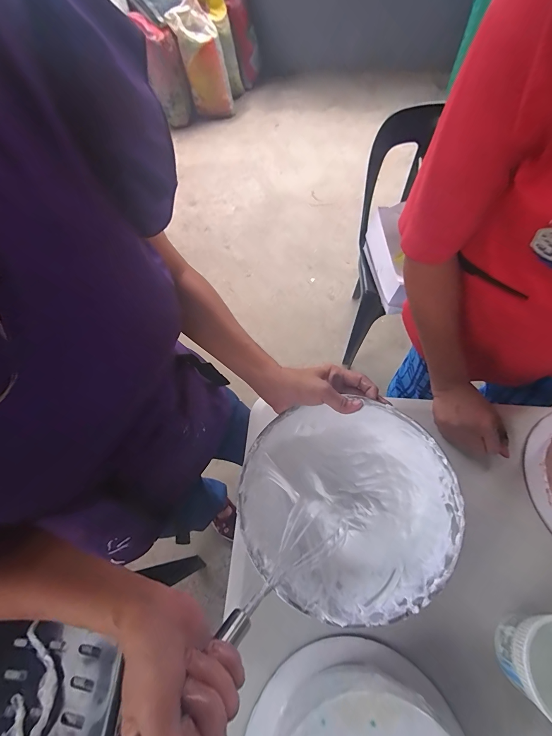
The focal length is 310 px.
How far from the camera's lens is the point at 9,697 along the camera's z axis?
606 millimetres

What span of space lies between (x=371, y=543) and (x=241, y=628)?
8.16 inches

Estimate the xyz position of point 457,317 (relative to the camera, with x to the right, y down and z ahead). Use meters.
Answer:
(0.275, -0.076, 0.477)

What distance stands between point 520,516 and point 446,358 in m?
0.240

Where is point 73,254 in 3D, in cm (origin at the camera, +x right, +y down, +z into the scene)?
(-13.3, -7.5, 20.7)

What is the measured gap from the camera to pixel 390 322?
143.8cm

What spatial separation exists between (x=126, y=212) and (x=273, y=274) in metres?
1.462

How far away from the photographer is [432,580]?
0.334 metres

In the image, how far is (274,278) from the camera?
5.342 ft

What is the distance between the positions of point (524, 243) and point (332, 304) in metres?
1.185

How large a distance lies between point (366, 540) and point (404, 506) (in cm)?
6.6

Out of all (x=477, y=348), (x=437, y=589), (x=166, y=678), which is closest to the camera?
(x=166, y=678)

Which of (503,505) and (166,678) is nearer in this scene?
(166,678)

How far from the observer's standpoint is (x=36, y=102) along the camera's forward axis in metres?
0.166

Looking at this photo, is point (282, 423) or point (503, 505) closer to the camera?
point (282, 423)

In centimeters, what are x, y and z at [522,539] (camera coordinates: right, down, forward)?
(33.8, 23.4, 43.1)

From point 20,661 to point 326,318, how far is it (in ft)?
4.638

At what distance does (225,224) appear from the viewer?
1.789 m

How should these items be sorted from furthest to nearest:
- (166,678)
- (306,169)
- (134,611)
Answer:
(306,169) > (134,611) > (166,678)

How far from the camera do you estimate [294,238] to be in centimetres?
169.1

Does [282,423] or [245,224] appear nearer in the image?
[282,423]

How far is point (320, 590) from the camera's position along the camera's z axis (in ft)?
1.232

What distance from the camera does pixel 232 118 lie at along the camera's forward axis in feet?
7.331
